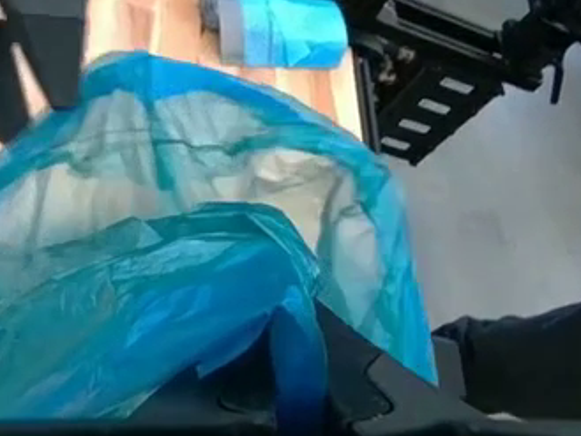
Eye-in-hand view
Measured from the camera, the surface at 9,18 is 0.196 metres away.
The distance from the camera to the surface at 241,375 is 0.069 metres.
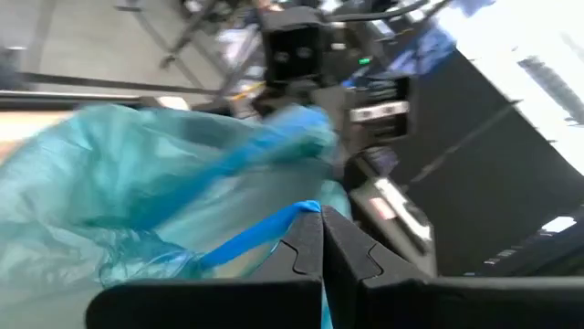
Measured from the camera, the surface at 528,28 is 2.451 metres away.
The distance from the camera to the surface at 495,248 is 2.205 metres.
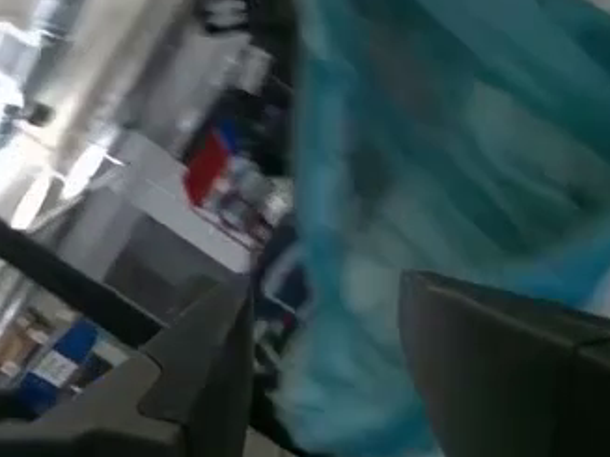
Measured from the camera, the surface at 99,13 is 4.380 metres away.
The distance from the camera to the surface at 499,426 is 0.068 metres.
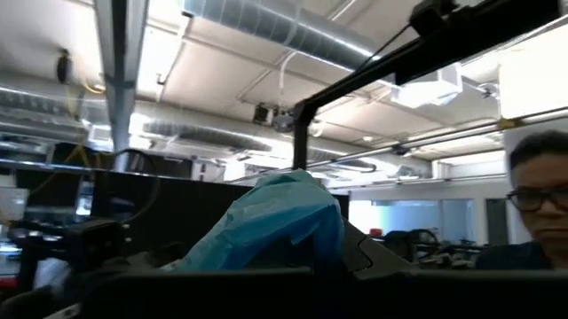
Measured from the camera, the surface at 20,93 is 3.399 metres away.
The distance from the camera to the surface at 216,52 is 2.872 metres.
